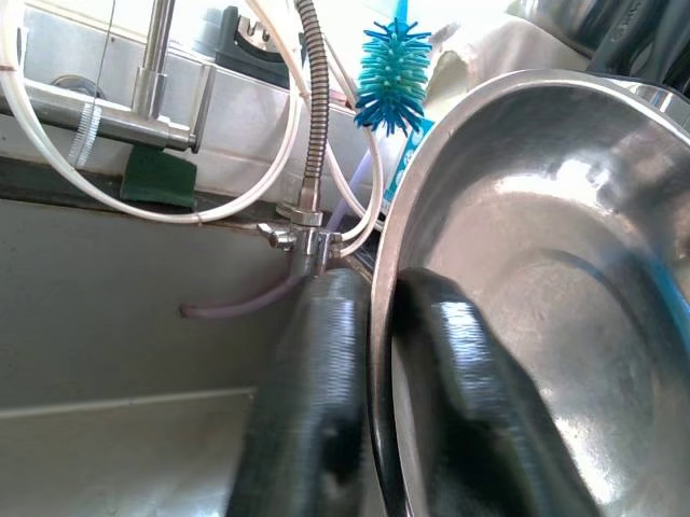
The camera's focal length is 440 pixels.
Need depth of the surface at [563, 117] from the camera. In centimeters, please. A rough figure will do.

I'd say 15 centimeters.

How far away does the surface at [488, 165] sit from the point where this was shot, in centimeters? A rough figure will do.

15 centimeters from the camera.

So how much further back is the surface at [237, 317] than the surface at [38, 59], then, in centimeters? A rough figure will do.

By about 14 centimeters.

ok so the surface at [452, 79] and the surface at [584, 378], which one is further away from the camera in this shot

The farther one is the surface at [452, 79].

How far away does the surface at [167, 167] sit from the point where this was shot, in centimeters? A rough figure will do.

The depth is 42 centimeters.

